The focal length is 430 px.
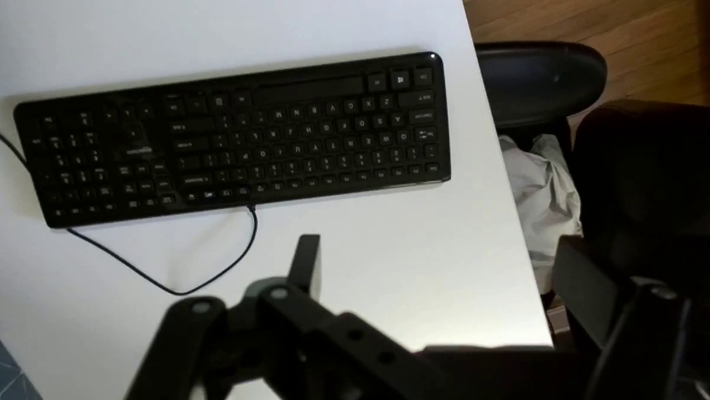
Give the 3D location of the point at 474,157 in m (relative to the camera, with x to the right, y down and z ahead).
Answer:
(0.135, -0.048, 0.493)

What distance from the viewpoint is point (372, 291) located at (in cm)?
54.4

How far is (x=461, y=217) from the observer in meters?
0.516

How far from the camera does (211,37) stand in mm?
445

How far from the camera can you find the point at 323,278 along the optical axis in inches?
21.07

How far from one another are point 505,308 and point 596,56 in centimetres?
33.0

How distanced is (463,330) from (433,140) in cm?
26.2

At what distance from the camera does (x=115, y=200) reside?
18.62 inches

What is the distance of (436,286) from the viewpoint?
1.785 ft

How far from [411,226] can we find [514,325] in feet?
0.662

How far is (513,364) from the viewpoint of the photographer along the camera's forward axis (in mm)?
91

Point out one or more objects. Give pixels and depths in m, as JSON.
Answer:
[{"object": "keyboard", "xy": [237, 139], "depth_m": 0.460}]

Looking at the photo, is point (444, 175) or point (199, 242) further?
point (199, 242)

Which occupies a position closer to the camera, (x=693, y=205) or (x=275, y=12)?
(x=275, y=12)

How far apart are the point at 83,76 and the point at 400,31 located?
332 mm

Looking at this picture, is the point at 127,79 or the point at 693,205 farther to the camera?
the point at 693,205

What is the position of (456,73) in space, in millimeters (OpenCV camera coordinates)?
(108, -133, 462)

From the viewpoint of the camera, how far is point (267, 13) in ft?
1.441
